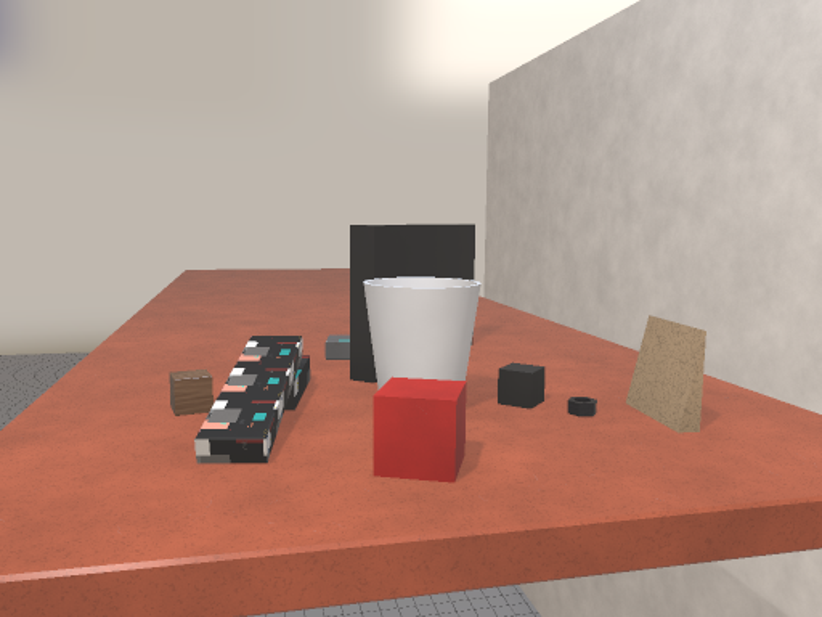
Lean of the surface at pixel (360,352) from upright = 0 degrees
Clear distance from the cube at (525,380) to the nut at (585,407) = 1.0 in
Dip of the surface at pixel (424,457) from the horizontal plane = 90 degrees
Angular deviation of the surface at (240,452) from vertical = 11 degrees
